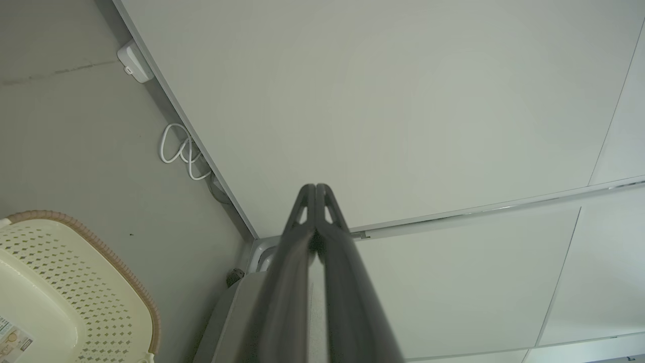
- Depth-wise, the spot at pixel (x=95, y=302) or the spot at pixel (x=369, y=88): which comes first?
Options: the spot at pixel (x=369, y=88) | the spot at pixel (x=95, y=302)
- the spot at pixel (x=95, y=302)
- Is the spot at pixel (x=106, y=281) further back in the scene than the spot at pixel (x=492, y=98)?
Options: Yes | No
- No
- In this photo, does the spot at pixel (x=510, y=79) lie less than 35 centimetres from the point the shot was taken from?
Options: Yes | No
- No
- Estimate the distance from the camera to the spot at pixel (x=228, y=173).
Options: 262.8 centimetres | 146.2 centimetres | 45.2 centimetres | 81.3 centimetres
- 81.3 centimetres
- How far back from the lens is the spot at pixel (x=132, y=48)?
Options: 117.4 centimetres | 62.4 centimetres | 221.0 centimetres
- 62.4 centimetres
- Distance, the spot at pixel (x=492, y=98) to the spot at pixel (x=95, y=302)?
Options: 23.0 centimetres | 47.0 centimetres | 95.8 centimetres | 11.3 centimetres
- 95.8 centimetres
